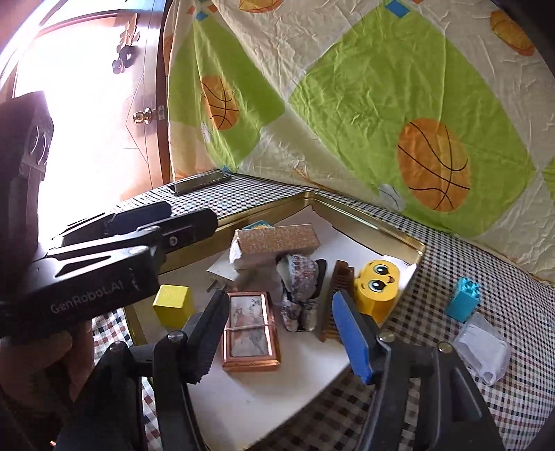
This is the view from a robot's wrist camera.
**Question:** Please estimate how far the spot at x=215, y=168 lies from the brown comb at x=342, y=277.
A. 1332 mm
B. 528 mm
C. 839 mm
**Answer:** B.

**Question:** The copper-framed case at x=250, y=330 — depth?
A. 150 mm
B. 235 mm
C. 95 mm
**Answer:** A.

**Question:** Measured from the camera, is the spot at x=414, y=395 farther than the brown comb at x=342, y=277?
A. No
B. Yes
**Answer:** A.

**Question:** Using depth, how far is the copper-framed case at x=250, y=330 from the spot at x=314, y=211?
A. 352 mm
B. 226 mm
**Answer:** B.

**Question:** In terms of distance to the camera, which is greater: the spot at x=291, y=232 or the spot at x=131, y=288?
A. the spot at x=291, y=232
B. the spot at x=131, y=288
**Answer:** A.

